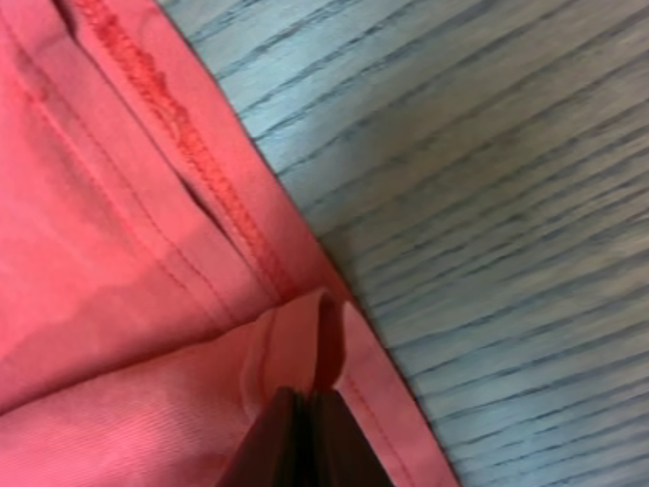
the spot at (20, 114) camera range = 5.6 inches
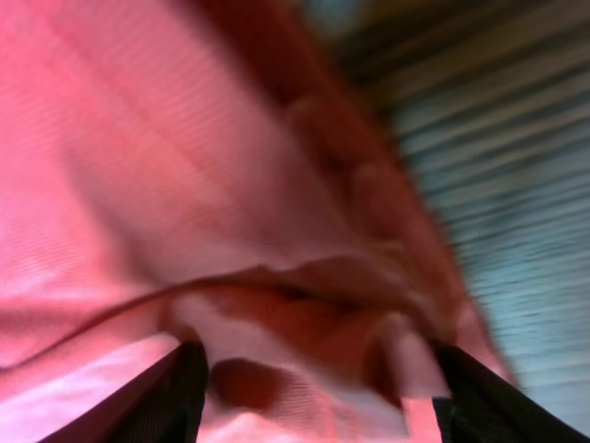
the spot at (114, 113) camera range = 2.7 inches
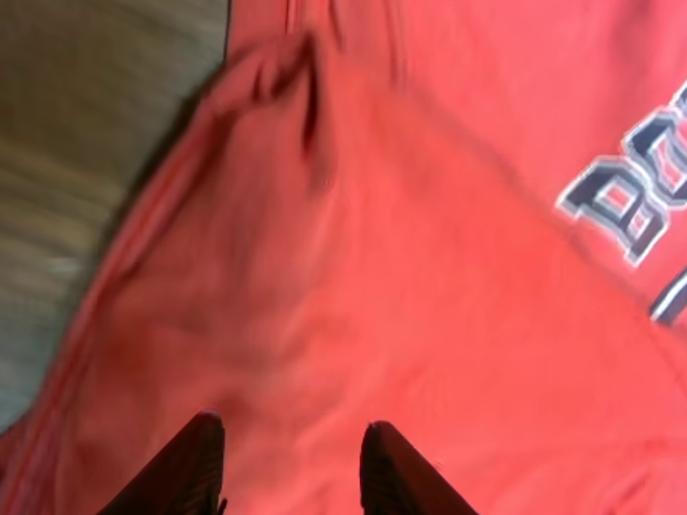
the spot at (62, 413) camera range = 4.9 inches
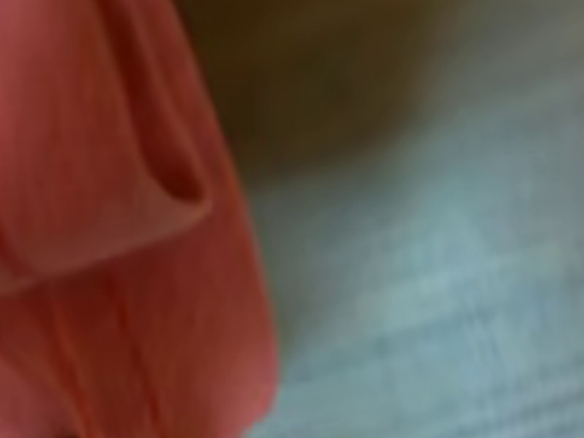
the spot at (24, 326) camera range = 3.2 inches
